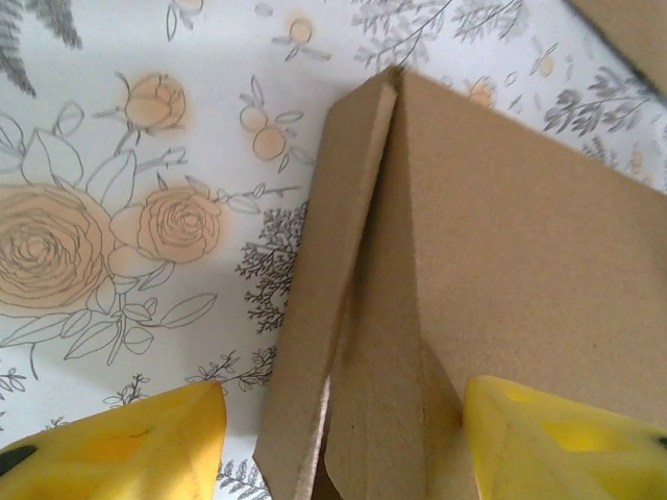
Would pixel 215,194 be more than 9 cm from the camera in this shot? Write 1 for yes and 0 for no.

1

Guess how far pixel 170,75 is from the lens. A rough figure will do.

It's about 13 cm away.

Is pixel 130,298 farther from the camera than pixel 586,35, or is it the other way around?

pixel 586,35

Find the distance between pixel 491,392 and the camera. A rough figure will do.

Its depth is about 8 cm.

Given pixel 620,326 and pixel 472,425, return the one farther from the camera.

Pixel 620,326 is farther.

